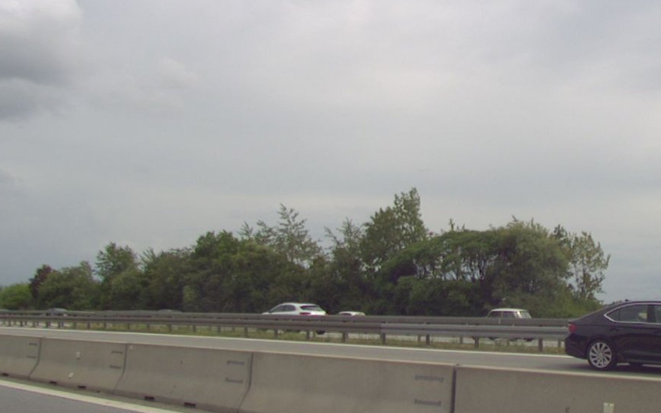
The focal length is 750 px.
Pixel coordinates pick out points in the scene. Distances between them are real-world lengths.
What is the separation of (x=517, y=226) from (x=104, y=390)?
50.7 meters

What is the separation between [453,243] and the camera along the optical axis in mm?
58934

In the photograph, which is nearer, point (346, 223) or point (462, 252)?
point (462, 252)

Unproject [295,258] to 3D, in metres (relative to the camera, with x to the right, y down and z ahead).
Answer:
(-3.60, 5.33, 80.41)

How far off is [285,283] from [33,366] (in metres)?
62.2

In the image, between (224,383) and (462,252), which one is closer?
(224,383)

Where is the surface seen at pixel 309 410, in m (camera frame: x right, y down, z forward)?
(-0.24, 2.30, 8.68)

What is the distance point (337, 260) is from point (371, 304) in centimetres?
1520

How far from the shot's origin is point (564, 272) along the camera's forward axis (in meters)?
54.4

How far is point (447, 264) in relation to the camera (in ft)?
182

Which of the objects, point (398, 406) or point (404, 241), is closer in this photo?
point (398, 406)

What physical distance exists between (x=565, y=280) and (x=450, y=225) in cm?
1249

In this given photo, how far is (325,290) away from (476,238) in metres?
16.9

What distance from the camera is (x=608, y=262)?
58017 millimetres

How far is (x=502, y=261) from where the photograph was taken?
55135 mm

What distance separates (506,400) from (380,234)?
60932mm

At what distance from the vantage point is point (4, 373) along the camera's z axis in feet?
52.0

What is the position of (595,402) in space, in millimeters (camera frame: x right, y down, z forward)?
(2235, 1593, 6010)

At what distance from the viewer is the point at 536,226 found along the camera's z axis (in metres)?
59.4

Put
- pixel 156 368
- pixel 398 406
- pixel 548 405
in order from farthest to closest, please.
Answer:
pixel 156 368
pixel 398 406
pixel 548 405

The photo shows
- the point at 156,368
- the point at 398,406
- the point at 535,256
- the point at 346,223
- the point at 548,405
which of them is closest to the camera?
the point at 548,405

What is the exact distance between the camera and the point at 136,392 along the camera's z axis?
1178 cm

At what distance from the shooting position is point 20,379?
49.8 ft
